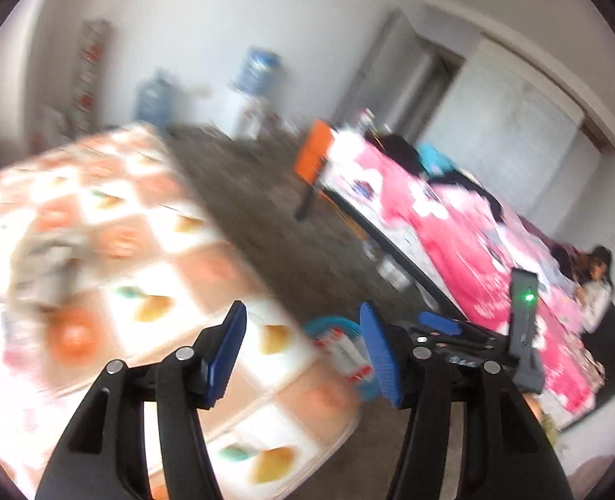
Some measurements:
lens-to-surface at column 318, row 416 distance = 8.6 in
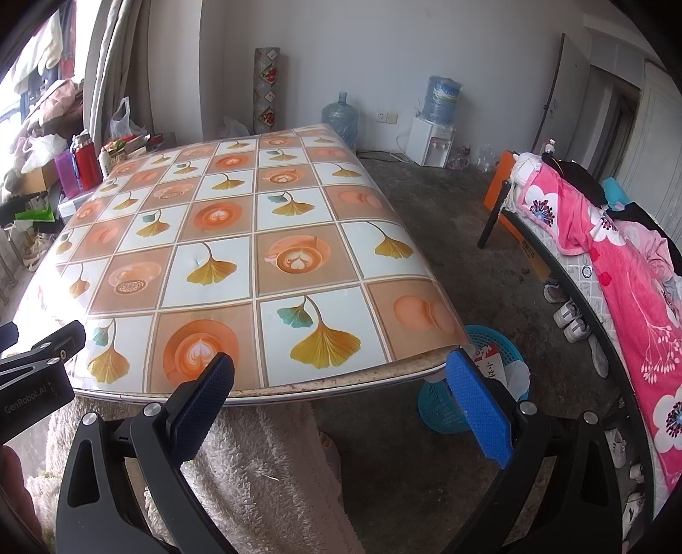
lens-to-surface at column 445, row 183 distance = 67.0 in
